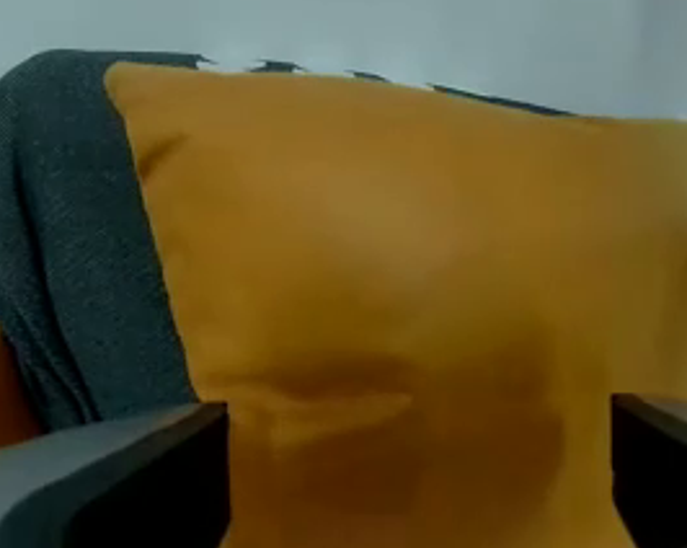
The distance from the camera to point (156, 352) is 0.250 m.
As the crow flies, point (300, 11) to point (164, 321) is 0.239 m.
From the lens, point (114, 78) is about 0.174 m away.
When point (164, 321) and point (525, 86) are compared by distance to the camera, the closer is point (164, 321).
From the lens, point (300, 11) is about 0.265 m away.
